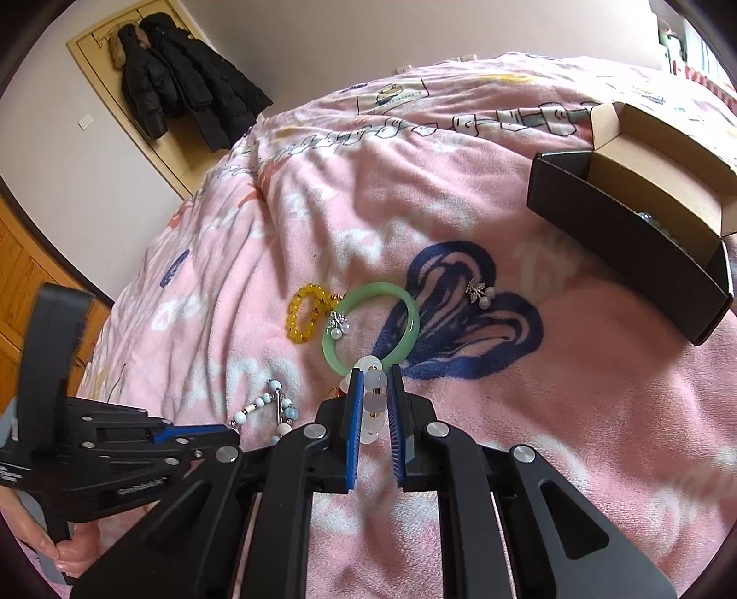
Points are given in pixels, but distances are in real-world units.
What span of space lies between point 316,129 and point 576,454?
628mm

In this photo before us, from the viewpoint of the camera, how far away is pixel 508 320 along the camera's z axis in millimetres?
161

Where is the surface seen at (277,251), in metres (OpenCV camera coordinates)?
(-0.107, -0.060, 0.305)

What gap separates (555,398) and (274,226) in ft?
1.158

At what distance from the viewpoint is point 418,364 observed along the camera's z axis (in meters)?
0.166

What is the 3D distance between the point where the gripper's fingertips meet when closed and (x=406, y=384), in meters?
0.037

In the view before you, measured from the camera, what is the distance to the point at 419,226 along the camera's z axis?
0.724ft

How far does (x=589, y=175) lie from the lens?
17.3 centimetres

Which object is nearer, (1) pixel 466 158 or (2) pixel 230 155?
(1) pixel 466 158

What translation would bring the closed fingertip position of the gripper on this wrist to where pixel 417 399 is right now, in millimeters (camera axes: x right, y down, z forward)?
(15, -3, -34)

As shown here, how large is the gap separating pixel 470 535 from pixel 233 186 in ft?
2.036

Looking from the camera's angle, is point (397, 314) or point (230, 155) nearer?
point (397, 314)

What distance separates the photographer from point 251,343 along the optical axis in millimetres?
228

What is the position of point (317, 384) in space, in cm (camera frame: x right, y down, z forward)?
(-3.9, 5.8, 19.6)

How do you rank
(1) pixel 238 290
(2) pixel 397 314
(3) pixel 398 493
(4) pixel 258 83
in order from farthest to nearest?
1. (4) pixel 258 83
2. (1) pixel 238 290
3. (2) pixel 397 314
4. (3) pixel 398 493

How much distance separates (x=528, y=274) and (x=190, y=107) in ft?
5.948

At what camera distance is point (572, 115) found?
8.37 inches

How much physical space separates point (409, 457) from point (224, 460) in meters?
0.051

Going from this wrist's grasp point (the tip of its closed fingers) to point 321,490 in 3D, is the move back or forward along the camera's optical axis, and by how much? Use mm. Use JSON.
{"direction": "back", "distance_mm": 65}

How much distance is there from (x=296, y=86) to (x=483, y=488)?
2193 millimetres

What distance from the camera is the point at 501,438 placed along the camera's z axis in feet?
0.395

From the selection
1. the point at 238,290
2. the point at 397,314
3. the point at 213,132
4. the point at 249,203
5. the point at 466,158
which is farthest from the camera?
the point at 213,132

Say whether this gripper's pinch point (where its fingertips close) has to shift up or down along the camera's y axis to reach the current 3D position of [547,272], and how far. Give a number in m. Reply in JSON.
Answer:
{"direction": "up", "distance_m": 0.057}

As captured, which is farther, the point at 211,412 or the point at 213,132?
the point at 213,132

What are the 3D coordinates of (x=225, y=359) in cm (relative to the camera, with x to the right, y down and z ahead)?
(-13.3, 5.0, 23.1)

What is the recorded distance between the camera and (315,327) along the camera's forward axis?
0.228m

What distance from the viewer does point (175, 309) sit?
330mm
